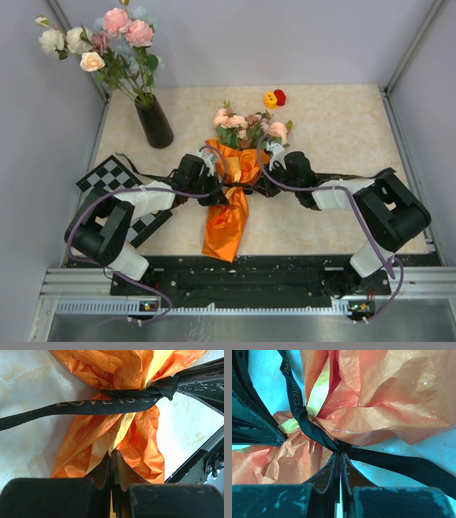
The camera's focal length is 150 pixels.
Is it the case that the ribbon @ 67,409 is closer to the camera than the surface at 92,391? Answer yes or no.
yes
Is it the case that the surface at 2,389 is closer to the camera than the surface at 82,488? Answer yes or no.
no
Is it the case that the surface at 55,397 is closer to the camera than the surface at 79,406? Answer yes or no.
no
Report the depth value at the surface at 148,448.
about 14.7cm
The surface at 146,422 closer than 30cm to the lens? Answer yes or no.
yes
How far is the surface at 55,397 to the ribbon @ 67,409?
about 4.6cm
